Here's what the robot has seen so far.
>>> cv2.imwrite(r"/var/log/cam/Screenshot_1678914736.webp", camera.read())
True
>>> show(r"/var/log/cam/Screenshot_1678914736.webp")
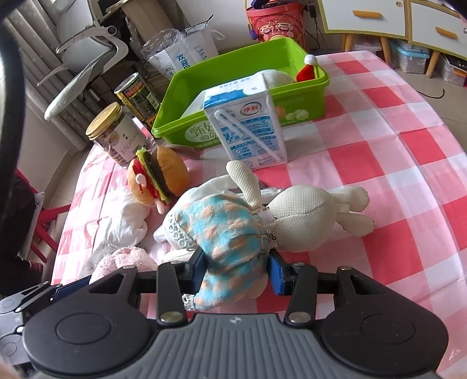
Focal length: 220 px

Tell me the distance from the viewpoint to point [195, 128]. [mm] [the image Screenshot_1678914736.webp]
279 mm.

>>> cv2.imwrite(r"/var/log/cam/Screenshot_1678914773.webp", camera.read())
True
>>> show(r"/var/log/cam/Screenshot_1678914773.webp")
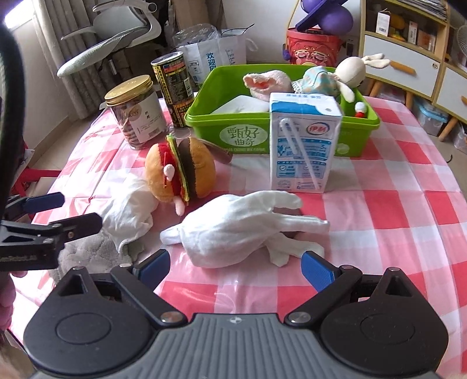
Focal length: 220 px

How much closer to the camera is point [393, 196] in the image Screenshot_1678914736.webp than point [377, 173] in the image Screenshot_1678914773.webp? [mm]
60 mm.

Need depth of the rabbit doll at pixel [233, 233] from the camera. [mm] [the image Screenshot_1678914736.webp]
120 mm.

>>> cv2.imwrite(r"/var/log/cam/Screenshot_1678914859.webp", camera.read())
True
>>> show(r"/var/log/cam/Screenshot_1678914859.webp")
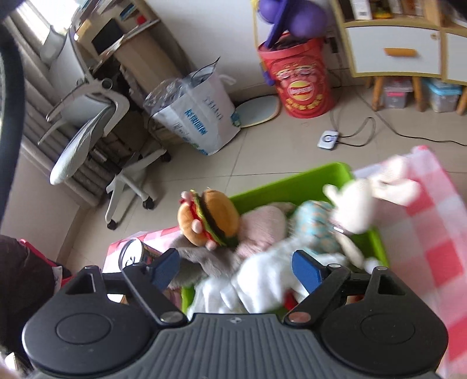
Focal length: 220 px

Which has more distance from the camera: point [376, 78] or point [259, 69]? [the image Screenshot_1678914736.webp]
Point [259, 69].

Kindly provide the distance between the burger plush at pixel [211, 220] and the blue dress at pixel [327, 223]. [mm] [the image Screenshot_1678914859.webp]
133 mm.

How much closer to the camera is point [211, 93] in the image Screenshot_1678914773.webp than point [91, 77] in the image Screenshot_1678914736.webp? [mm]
409 mm.

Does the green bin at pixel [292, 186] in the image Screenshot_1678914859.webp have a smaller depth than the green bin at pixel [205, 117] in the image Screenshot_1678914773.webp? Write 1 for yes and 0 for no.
0

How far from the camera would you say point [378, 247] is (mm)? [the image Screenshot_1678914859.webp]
187 mm.

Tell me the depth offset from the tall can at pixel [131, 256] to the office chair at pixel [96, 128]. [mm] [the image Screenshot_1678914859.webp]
522 mm.

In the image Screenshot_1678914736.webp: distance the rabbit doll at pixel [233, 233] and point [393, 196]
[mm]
179 mm.

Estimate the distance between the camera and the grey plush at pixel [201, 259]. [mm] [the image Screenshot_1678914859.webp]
247 mm.

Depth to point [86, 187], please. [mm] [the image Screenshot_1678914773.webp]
308 mm.

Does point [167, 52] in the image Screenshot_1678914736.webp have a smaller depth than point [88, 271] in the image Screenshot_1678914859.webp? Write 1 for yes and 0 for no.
0

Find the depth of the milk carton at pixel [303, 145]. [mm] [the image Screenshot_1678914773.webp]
192 mm.

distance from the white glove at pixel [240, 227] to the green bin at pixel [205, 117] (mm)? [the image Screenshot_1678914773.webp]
150 mm.

